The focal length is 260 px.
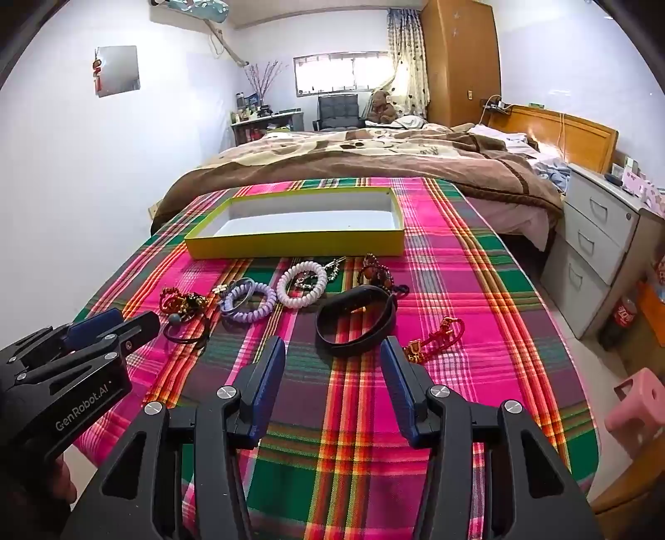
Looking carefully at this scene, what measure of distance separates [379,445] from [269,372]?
0.296ft

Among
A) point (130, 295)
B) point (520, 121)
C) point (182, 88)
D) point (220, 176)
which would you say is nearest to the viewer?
point (130, 295)

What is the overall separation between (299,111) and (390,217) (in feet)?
9.111

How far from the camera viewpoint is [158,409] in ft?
0.200

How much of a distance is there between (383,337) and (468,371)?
0.230 ft

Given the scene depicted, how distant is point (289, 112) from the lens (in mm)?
2466

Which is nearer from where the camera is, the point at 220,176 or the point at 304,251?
the point at 304,251

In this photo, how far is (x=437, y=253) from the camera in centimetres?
28.1

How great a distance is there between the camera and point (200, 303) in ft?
0.761

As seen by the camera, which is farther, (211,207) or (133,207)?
(133,207)

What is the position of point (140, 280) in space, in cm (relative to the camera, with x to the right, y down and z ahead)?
(-27.2, 0.2, 29.4)

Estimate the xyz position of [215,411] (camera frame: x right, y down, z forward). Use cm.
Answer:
(-3.6, 4.1, 6.6)

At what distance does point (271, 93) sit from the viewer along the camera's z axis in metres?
2.424

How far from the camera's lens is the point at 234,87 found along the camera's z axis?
7.238 feet

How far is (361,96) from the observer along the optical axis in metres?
2.366

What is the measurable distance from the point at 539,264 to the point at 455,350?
1.189 m

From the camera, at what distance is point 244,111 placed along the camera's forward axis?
2371 millimetres

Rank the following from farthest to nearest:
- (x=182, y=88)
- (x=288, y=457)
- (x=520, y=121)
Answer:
(x=182, y=88), (x=520, y=121), (x=288, y=457)

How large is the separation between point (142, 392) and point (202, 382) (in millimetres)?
62

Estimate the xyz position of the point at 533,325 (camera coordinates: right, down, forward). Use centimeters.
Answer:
(18.7, 4.3, 17.8)

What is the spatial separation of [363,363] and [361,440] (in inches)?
2.31

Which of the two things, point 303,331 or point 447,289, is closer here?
point 303,331

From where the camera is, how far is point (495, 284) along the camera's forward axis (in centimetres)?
22.8
